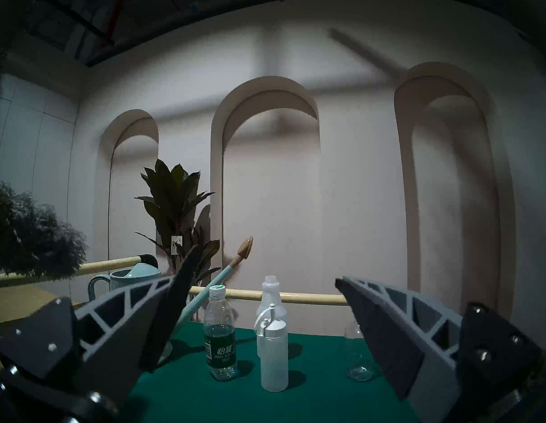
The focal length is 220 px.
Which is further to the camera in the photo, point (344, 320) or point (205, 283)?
point (205, 283)

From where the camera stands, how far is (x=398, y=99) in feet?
5.015

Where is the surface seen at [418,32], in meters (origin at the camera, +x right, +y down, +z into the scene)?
(1.100, -1.348, 1.340)

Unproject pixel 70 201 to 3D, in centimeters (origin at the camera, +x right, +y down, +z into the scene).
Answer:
(-208.2, -10.6, 193.0)

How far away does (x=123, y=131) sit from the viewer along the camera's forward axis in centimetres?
206.7

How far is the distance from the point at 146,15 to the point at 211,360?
4.801 meters

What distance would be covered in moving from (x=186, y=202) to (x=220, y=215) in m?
0.310

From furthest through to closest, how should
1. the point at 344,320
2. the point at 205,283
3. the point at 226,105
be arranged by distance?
the point at 226,105
the point at 205,283
the point at 344,320

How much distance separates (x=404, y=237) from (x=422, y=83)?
3.982ft

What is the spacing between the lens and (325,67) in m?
1.473

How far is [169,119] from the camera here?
172.0cm

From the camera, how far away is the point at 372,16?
4.677 feet

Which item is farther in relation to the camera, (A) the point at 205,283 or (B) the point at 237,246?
(B) the point at 237,246

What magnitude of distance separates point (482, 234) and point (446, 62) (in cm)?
124.3

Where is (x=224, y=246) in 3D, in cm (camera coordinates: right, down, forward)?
(-38.5, 27.7, 173.9)

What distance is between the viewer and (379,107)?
137.2cm

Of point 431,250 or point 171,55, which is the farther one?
point 171,55

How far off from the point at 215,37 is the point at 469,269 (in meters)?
2.692

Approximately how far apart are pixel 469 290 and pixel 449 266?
0.244 metres

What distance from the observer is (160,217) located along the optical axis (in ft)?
4.585

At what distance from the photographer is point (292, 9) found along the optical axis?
61.88 inches

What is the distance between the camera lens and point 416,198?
145.4cm

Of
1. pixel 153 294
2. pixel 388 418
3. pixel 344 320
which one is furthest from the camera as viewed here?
pixel 344 320
